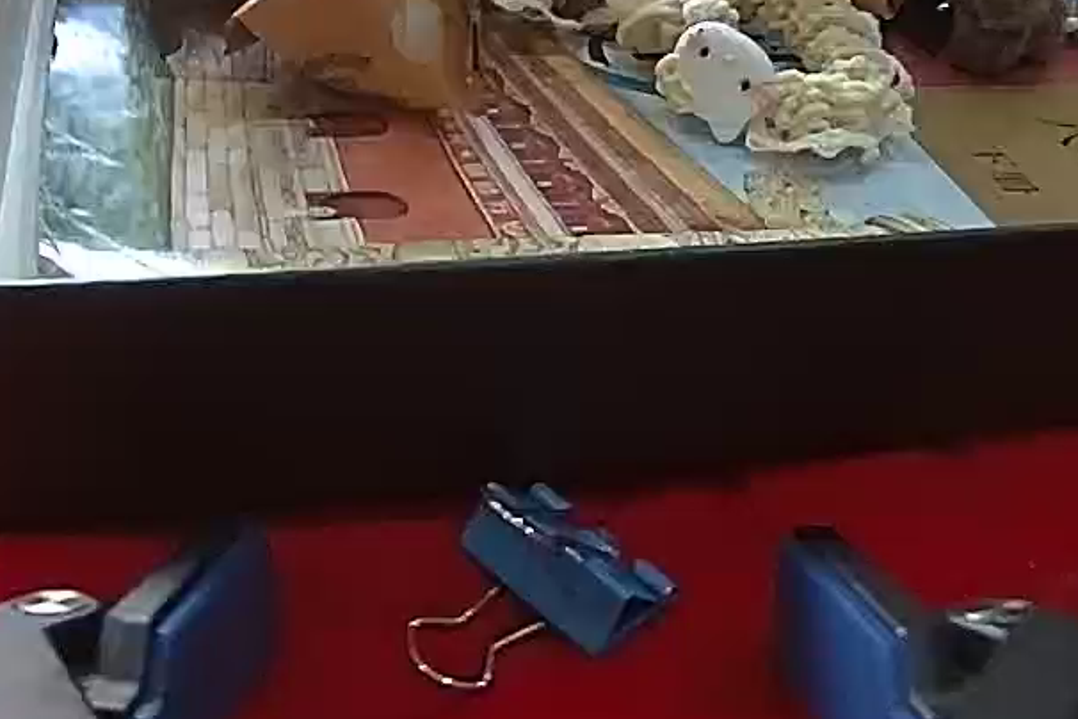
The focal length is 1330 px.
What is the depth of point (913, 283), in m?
0.182
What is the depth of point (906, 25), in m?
0.321
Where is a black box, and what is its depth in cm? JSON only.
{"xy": [160, 397], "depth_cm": 15.9}
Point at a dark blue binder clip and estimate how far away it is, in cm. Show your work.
Pixel: (547, 557)
Opposite edges: (466, 690), (588, 528)
Apparent size = √((588 − 466)² + (690 − 528)²) = 203 px
True size ≈ 2.6 cm
Depth = focal length × true size ÷ apparent size = 1330 × 2.6 ÷ 203 = 17.0 cm
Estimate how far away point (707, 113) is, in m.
0.266
